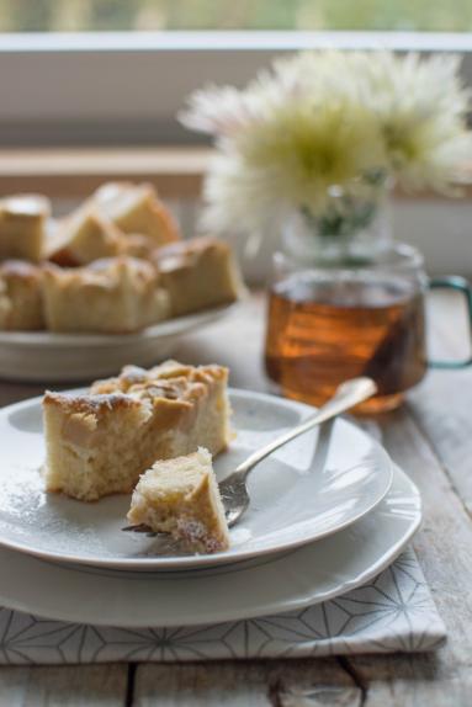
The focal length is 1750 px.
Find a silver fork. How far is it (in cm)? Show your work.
Pixel: (239, 476)
Endpoints: (148, 535), (370, 379)
Size in pixels = √((370 - 148)² + (535 - 379)²) = 271 px
Real size ≈ 11.5 cm
Distance = focal length · real size / size in pixels = 1750 · 11.5 / 271 = 74.3 cm
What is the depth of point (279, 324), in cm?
87.9
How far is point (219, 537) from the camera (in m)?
0.65
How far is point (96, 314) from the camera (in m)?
0.90
